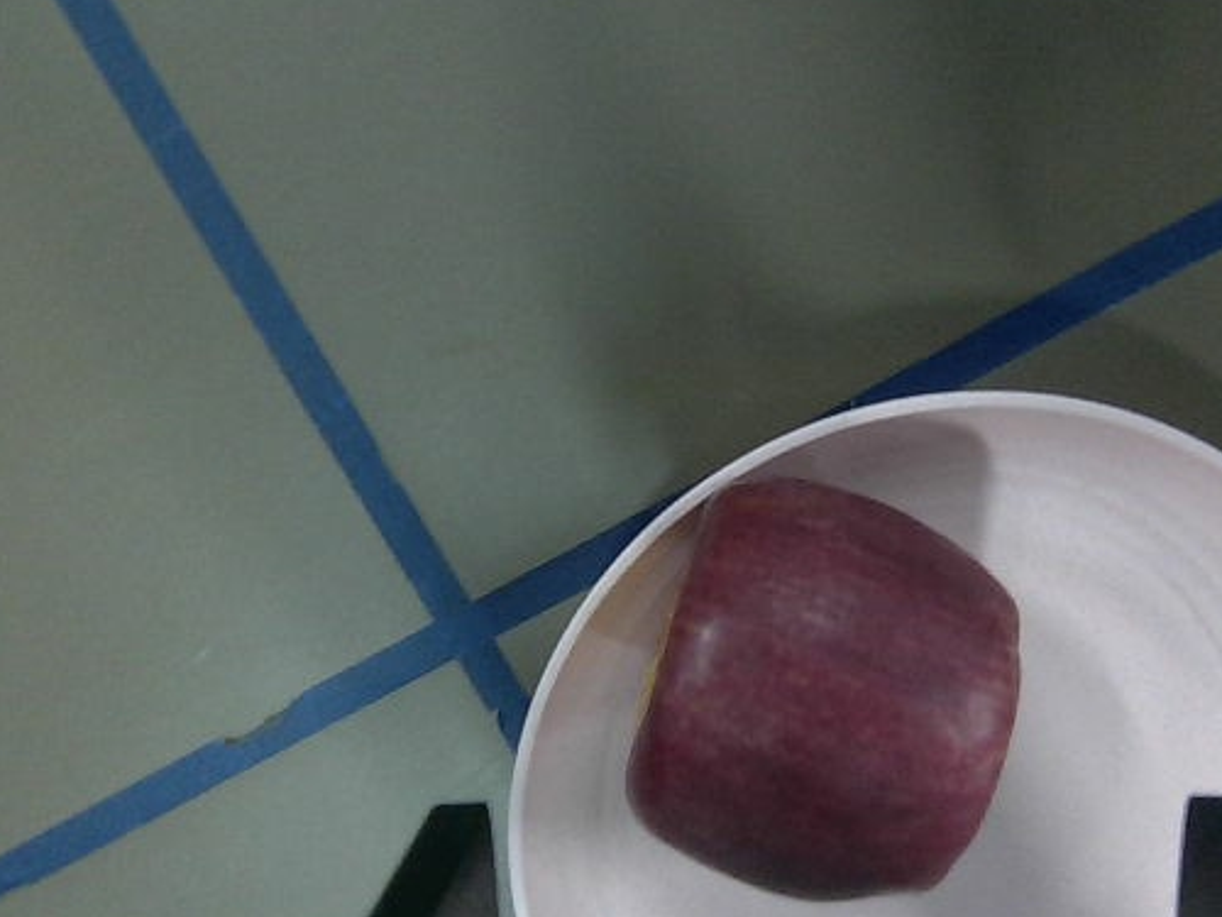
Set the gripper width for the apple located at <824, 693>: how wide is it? About 6.0cm
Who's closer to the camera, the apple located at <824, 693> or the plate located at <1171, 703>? The apple
